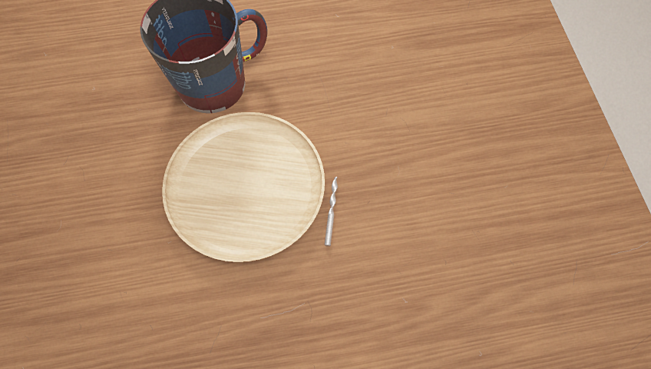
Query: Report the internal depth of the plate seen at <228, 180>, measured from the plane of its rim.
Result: 10mm
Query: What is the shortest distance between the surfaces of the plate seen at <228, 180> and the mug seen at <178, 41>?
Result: 13mm
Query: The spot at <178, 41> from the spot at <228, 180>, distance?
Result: 149mm
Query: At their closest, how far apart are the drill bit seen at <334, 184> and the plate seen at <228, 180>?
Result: 9mm
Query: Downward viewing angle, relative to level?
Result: 68 degrees
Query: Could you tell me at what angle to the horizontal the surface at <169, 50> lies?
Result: 86 degrees
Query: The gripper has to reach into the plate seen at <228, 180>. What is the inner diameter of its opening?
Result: 145mm
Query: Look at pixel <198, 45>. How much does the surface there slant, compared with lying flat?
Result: 85 degrees
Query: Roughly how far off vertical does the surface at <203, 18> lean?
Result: 4 degrees
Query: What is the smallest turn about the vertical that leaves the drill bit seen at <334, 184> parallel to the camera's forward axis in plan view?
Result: 5 degrees
